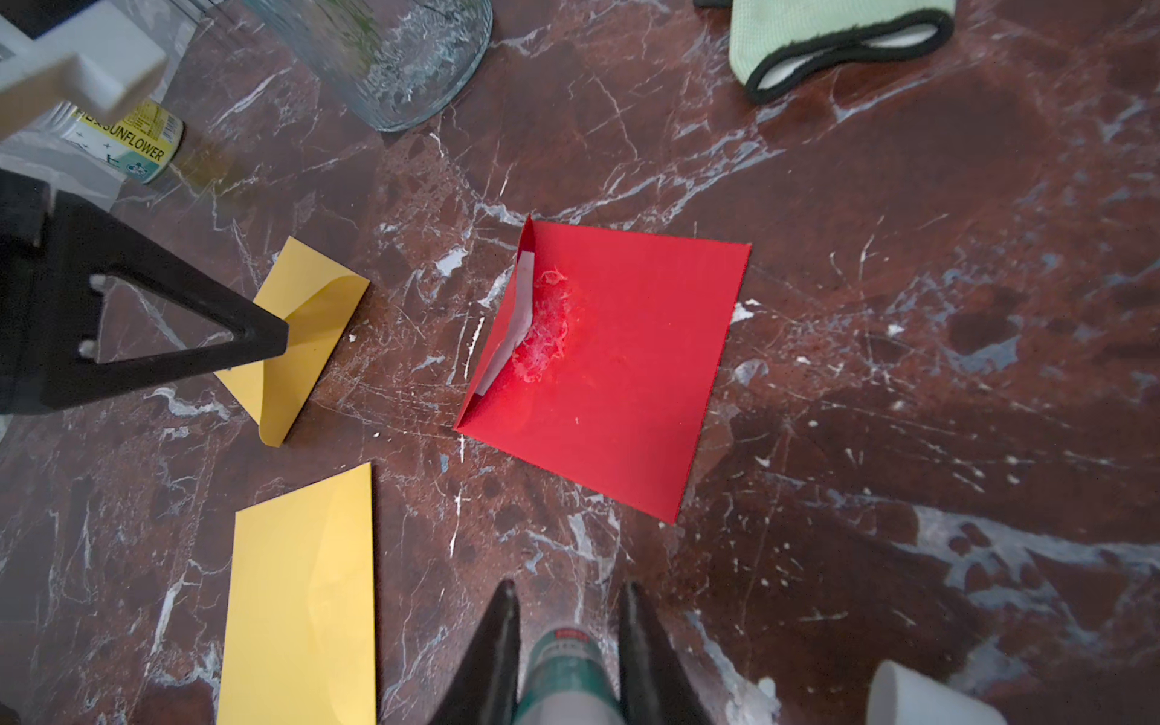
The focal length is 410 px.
Input: From the camera's viewpoint, would 'go right of the yellow envelope located at (299,615)' be a good hint for finding the red paper envelope located at (589,388)?
Output: Yes.
Input: Would the yellow envelope located at (299,615) have to move leftward in the image to sit directly above or below the red paper envelope located at (589,388)?
Output: No.
Input: If detections are sorted by top-left-origin y in ascending order, which comes first, the red paper envelope located at (589,388) or the yellow envelope located at (299,615)?
Output: The red paper envelope.
